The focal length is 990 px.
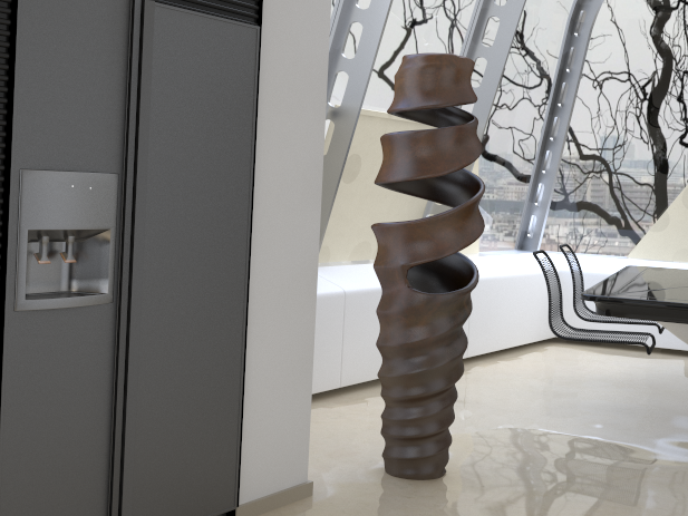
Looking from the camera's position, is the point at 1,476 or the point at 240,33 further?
the point at 240,33

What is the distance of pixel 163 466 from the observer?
3317 millimetres

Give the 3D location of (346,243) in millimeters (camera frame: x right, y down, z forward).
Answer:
(15, -98, 6565)

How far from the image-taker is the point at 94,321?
302cm

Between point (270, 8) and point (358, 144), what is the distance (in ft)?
8.84

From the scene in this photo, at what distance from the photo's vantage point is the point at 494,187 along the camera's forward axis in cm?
813

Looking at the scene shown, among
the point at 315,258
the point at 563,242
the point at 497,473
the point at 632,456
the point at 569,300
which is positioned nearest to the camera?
the point at 315,258

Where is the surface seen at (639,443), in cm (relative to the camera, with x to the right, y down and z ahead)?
(152, 95, 514)

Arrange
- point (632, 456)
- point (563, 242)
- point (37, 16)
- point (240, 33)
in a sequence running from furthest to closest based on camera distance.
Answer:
point (563, 242), point (632, 456), point (240, 33), point (37, 16)

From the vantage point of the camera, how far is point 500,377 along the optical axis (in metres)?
6.73

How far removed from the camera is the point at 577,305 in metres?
6.61

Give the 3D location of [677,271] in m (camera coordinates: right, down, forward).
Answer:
(2.31, 0.09, 6.89)

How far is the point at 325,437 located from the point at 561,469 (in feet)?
3.75

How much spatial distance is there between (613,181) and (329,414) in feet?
13.7

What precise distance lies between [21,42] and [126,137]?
0.46 meters

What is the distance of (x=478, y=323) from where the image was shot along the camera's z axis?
7208 mm

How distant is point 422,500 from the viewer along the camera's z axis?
4.02m

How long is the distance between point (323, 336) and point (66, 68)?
3074 millimetres

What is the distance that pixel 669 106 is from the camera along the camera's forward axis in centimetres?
810

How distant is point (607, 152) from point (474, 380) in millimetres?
2878

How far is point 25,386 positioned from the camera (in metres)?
2.85

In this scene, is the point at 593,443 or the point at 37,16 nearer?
the point at 37,16

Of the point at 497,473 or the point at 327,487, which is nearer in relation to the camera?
the point at 327,487
